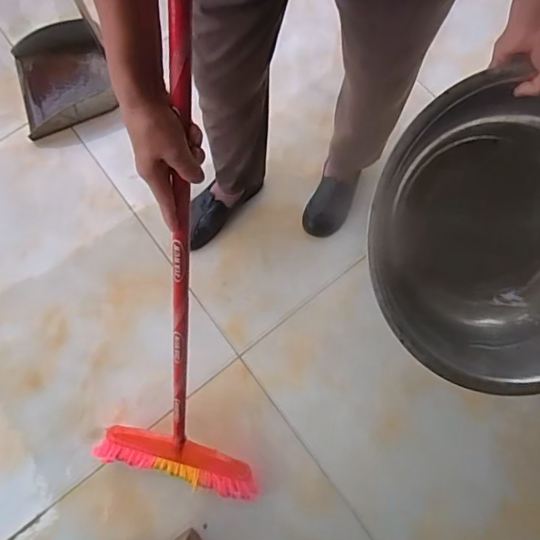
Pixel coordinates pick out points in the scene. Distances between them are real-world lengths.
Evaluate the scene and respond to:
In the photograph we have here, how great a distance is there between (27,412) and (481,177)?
96.8 centimetres

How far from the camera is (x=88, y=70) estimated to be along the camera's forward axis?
1.192 m

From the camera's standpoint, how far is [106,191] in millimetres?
1128

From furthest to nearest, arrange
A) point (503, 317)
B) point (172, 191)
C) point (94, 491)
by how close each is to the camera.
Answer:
point (94, 491)
point (503, 317)
point (172, 191)

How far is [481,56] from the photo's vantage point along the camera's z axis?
117.6 centimetres

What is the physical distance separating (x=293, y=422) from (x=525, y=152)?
683 mm

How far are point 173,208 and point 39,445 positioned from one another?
0.730 m

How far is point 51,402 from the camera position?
101.3 cm

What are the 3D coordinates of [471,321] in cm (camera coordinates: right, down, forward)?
(28.0, 6.9, 67.2)

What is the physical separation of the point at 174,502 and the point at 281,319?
41.8 cm

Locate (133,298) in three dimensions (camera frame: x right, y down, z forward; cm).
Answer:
(-30.6, 5.9, 106.6)

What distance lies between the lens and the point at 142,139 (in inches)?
17.38

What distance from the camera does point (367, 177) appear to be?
111.9cm

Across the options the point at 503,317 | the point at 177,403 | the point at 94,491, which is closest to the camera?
the point at 503,317

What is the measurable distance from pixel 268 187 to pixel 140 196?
0.998 ft

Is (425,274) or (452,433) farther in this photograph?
(452,433)

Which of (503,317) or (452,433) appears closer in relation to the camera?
(503,317)

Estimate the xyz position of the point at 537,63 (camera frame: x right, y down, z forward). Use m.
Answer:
(0.286, -0.222, 0.489)

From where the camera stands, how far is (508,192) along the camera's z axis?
27.25 inches

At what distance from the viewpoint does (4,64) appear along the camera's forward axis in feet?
4.897

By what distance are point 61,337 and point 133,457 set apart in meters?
0.302

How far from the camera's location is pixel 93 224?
111.1 cm
